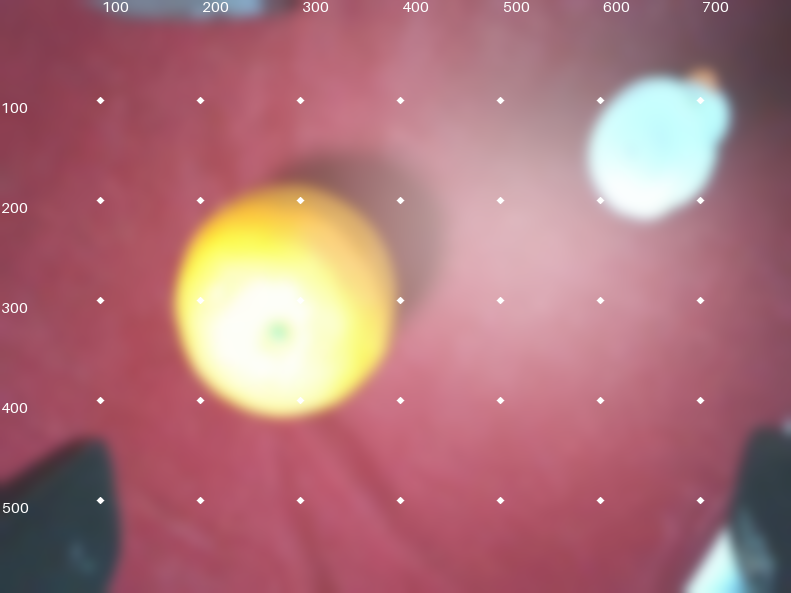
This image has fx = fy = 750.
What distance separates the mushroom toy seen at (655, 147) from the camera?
10 in.
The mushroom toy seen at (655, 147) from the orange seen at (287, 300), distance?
5 in.
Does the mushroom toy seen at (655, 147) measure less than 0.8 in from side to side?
No.
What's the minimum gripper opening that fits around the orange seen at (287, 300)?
3 in.
